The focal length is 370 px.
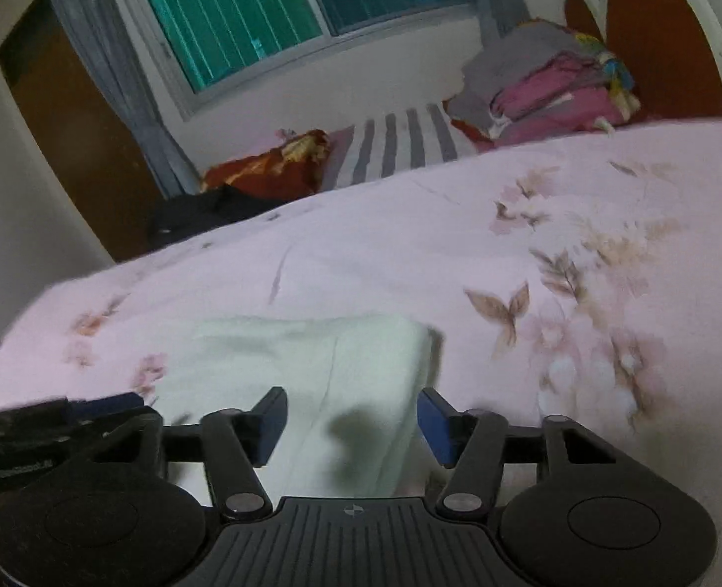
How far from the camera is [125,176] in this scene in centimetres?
173.7

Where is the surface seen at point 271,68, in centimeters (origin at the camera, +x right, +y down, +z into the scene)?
(-41.0, -105.1, 144.8)

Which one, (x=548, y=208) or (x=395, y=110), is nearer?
(x=548, y=208)

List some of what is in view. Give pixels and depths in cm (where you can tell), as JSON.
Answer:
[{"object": "striped pillow", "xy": [404, 142], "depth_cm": 119.0}, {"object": "window", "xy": [265, 18]}, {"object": "red patterned cushion", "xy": [275, 167], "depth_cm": 114.0}]

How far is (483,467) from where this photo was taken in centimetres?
6.5

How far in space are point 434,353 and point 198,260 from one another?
32.9cm

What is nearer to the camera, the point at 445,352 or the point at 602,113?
the point at 445,352

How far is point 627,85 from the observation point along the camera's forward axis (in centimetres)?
76.6

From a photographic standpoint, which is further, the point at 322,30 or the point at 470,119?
the point at 322,30

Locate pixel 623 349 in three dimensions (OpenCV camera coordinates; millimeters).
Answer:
(148, 30, 168)

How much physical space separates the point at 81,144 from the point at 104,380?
2.12 m

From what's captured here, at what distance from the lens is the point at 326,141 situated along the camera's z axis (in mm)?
1335

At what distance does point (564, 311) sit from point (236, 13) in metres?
1.85

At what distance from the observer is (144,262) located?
50.4cm

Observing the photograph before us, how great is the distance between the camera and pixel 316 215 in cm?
39.2

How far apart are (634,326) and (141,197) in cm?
226.5

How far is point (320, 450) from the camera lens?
14.2 centimetres

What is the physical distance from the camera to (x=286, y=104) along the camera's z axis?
1541 millimetres
